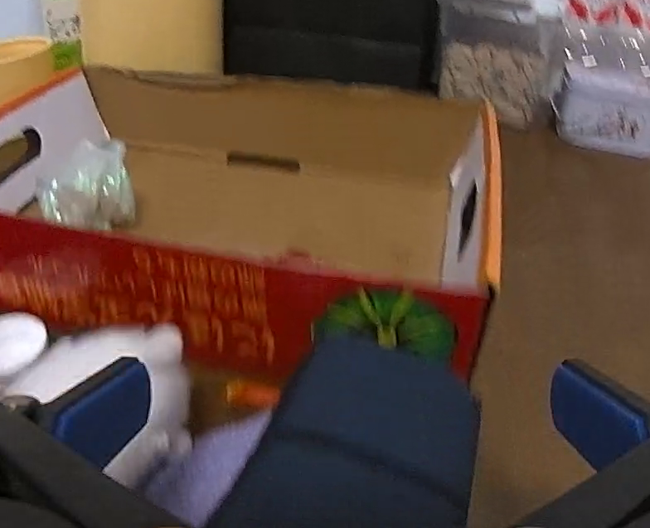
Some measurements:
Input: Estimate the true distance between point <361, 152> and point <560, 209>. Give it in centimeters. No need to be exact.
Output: 15 centimeters.
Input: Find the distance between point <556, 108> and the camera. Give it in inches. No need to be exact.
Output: 22 inches.
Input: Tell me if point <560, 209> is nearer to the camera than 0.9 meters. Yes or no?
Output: Yes.
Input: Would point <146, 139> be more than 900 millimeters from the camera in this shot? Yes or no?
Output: No.
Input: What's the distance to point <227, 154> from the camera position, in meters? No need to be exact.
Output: 0.48 meters.
